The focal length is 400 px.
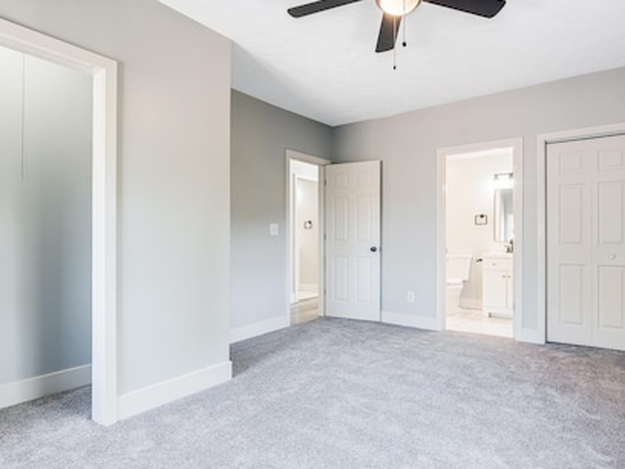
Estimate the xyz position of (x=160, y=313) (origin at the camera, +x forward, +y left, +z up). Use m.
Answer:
(2.66, 0.99, -0.52)

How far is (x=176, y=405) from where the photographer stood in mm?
2606

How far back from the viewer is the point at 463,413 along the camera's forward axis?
2.43 m

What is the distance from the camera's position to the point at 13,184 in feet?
9.05

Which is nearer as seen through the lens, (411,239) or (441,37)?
(441,37)

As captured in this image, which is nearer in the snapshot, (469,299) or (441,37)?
(441,37)

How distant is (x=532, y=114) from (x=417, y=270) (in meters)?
2.05

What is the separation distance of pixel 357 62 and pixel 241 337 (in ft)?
9.64

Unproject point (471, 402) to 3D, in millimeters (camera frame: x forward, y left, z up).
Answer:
(2583, -1039, -1096)

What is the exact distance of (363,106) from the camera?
4711mm

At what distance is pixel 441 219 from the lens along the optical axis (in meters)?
4.60

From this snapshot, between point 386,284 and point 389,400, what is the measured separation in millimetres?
2472

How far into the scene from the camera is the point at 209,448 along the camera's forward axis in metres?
2.06

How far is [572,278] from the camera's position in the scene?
152 inches

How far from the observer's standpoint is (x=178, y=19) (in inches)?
110

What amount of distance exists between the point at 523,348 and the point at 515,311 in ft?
1.49

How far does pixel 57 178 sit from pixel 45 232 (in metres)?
0.39

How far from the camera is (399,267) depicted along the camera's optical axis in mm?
4920

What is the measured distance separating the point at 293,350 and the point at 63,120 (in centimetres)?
266

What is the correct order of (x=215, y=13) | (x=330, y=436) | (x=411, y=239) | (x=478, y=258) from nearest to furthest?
(x=330, y=436)
(x=215, y=13)
(x=411, y=239)
(x=478, y=258)

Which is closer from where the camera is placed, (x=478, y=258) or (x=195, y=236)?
(x=195, y=236)

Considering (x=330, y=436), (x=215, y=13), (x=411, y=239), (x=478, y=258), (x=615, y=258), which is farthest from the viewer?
(x=478, y=258)

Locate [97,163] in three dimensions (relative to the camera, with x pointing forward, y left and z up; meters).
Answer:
(2.38, 1.24, 0.41)
